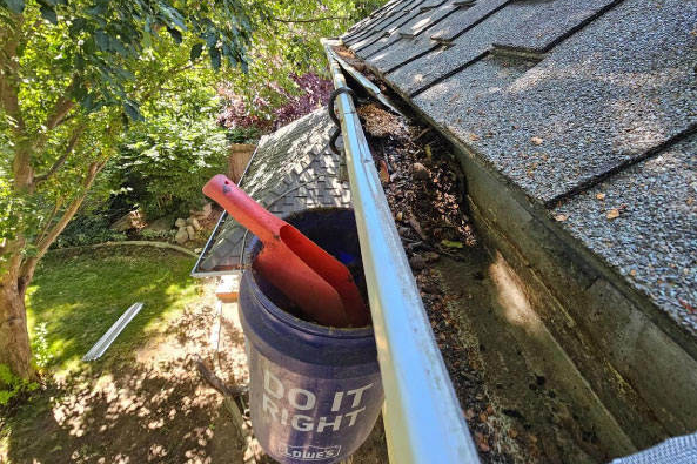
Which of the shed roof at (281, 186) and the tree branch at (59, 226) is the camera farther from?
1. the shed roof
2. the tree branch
2

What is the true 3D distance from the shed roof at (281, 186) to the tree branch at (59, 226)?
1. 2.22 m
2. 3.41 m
1

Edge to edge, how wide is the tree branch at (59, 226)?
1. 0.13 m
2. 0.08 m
2

